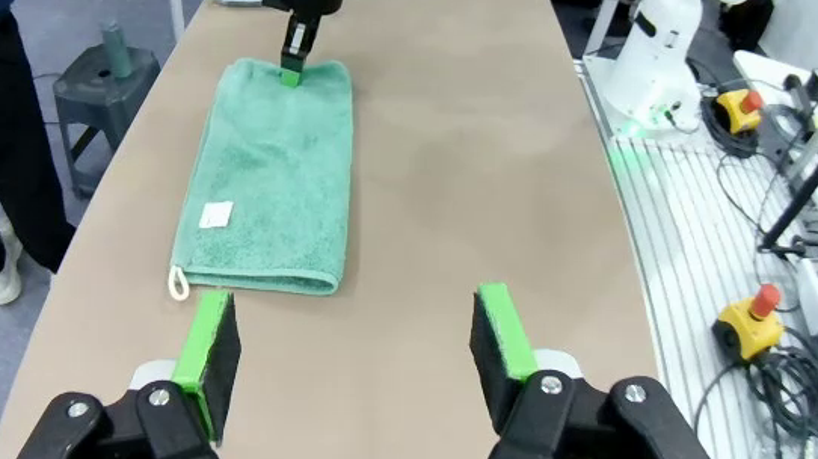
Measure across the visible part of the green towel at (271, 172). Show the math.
Actual size: about 16.9 cm
Opposite edges: (195, 166), (348, 180)
Apparent size = sqrt((348 - 195)^2 + (180 - 166)^2) = 154 px
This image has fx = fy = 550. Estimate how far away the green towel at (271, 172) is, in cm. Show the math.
Distance from the camera = focal length * actual size / apparent size = 550 * 16.9 / 154 = 60.4 cm
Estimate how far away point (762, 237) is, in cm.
75.8
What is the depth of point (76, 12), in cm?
245.3
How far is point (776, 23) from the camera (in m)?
2.383
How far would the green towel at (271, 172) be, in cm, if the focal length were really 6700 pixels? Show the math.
Distance from the camera = focal length * actual size / apparent size = 6700 * 16.9 / 154 = 735.3 cm
